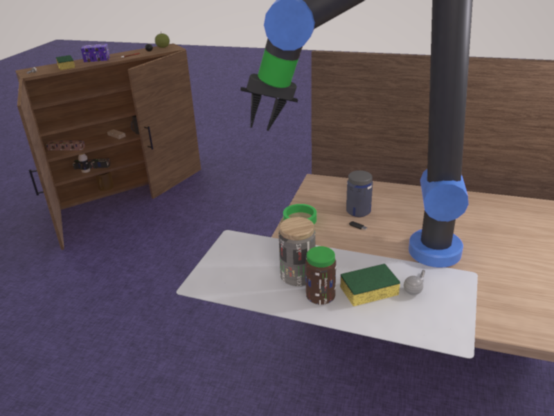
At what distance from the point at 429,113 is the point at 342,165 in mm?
646

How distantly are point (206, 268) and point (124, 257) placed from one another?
132.7cm

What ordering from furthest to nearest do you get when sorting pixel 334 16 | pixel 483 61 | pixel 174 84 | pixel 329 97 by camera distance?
pixel 174 84
pixel 329 97
pixel 483 61
pixel 334 16

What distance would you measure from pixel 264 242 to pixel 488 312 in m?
0.556

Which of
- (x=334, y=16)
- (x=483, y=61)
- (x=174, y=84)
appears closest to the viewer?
(x=334, y=16)

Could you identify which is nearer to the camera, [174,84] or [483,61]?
[483,61]

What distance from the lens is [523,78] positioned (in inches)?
56.52

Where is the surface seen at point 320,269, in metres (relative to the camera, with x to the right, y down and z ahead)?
(0.091, 0.127, 1.084)

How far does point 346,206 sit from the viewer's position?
1.453 metres

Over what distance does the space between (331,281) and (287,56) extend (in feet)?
1.559

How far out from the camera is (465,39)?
0.994 metres

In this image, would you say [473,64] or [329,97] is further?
[329,97]

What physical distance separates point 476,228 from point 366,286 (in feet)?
1.402

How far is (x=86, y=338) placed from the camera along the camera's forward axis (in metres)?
2.018

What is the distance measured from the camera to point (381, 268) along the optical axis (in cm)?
117.8

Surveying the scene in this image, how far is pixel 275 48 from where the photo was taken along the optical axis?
104.8 cm

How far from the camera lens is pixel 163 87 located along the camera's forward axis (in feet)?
9.131

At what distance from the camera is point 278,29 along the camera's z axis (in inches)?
39.63

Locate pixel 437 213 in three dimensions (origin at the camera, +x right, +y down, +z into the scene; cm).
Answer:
(36.0, 1.3, 117.0)

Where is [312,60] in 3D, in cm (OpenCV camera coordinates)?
(10.9, -44.9, 158.9)

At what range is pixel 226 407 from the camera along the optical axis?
1.722 m

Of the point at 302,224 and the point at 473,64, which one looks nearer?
the point at 302,224

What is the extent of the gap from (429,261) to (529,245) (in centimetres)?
28.3
